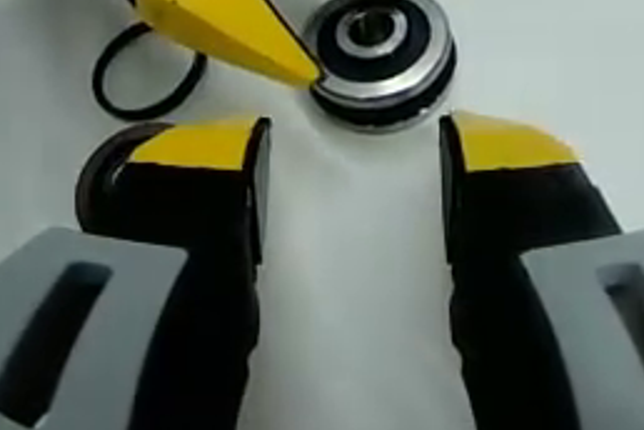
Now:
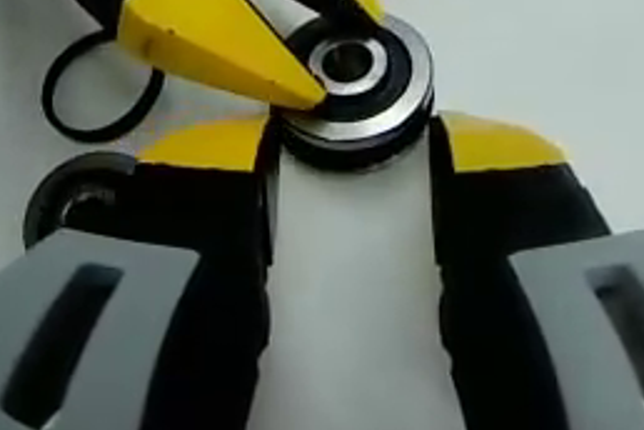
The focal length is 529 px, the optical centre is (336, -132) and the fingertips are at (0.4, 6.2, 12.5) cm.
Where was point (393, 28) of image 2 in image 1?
out of view
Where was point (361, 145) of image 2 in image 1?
[384, 104]
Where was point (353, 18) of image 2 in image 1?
out of view
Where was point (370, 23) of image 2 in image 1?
out of view
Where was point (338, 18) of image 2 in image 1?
out of view
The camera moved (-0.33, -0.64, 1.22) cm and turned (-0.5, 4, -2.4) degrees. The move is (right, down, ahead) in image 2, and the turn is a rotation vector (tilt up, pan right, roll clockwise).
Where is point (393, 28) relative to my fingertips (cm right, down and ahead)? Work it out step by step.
Same point in image 1: out of view, so can't triangulate
Depth ≈ 13.2 cm
Right of the camera = (x - centre x) * depth / focal length = (393 - 336) * 13.2 / 529 = 1.4 cm
Down from the camera = (y - centre y) * depth / focal length = (28 - (-132)) * 13.2 / 529 = 4.0 cm
Offset = (right, down, depth) - fingertips = (1.4, 4.0, 13.2) - (0.4, 6.2, 12.5) = (1.0, -2.2, 0.7) cm
Is that point where the fingertips would close? no
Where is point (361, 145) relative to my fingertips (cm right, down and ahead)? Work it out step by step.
Same point in image 1: (384, 104)
Lens distortion: too large to triangulate
Depth ≈ 11.1 cm
Right of the camera ≈ 0.6 cm
Down from the camera ≈ 6.4 cm
Offset = (right, down, depth) - fingertips = (0.6, 6.4, 11.1) - (0.4, 6.2, 12.5) = (0.2, 0.2, -1.4) cm
Is that point where the fingertips would close? yes
